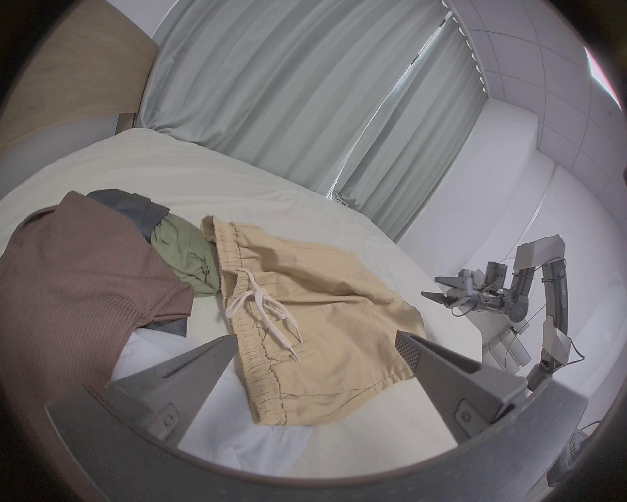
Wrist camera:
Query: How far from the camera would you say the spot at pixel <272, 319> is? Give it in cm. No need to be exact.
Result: Approximately 21 cm.
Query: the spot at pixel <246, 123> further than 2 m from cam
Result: no
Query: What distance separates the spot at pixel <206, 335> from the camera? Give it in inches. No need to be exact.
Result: Roughly 6 in from the viewpoint.
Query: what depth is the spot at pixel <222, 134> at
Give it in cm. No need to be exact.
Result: It's 79 cm away.
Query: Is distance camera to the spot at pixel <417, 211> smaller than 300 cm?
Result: yes
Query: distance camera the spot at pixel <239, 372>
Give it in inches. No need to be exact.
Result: It's about 6 in away.
